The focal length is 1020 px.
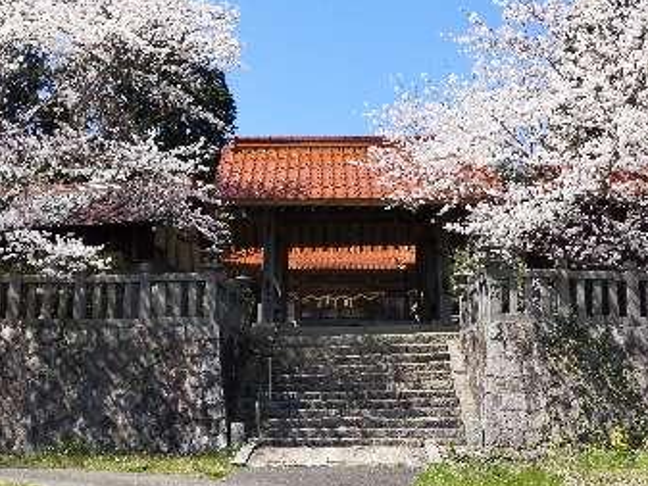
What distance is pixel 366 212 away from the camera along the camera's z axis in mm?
25786

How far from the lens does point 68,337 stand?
1958cm

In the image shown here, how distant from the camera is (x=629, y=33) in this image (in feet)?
69.1

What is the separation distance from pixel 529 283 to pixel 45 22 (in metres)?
11.3

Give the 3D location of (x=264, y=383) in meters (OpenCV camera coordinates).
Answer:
(-1.19, 2.79, 20.54)

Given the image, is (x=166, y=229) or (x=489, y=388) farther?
(x=166, y=229)

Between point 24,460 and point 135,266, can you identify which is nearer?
point 24,460

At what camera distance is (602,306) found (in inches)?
751

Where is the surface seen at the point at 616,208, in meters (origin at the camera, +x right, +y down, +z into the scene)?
(6.90, -0.83, 24.31)

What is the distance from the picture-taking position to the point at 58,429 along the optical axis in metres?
18.8

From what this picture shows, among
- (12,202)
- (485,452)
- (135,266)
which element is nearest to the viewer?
(485,452)

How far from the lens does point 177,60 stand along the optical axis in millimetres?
24300

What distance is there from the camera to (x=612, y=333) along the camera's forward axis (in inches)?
742

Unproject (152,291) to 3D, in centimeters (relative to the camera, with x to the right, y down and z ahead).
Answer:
(-331, 92, 1978)

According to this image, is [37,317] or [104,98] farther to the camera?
[104,98]

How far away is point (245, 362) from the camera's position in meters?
21.2

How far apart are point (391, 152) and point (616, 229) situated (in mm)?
5991

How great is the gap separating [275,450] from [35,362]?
494 centimetres

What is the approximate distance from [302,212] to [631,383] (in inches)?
390

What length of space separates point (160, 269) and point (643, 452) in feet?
43.7

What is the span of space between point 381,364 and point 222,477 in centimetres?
595

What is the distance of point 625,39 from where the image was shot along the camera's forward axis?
21.1 m

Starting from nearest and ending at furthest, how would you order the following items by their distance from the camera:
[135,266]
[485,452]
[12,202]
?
[485,452] < [12,202] < [135,266]
